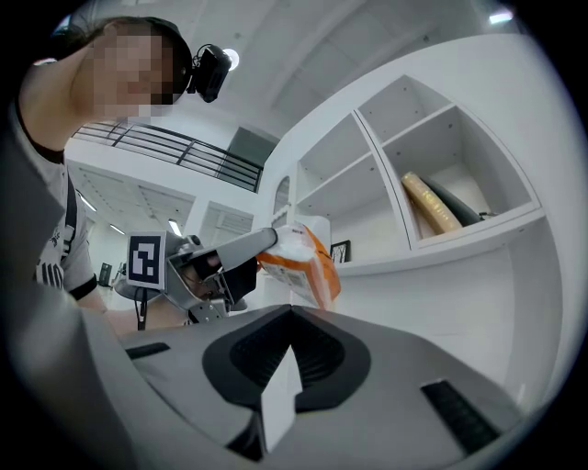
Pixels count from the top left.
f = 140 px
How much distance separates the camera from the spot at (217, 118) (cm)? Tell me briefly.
About 253 cm.
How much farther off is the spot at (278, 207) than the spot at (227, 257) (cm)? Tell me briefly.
65 cm farther.
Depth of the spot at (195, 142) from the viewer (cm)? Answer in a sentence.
The spot at (195, 142) sits about 205 cm away.
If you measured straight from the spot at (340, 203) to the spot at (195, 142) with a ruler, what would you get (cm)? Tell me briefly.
Looks like 307 cm.
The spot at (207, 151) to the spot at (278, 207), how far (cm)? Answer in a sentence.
My estimate is 259 cm.
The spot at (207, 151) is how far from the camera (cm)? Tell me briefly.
219 cm or so.
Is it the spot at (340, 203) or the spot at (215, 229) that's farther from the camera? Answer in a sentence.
The spot at (215, 229) is further.
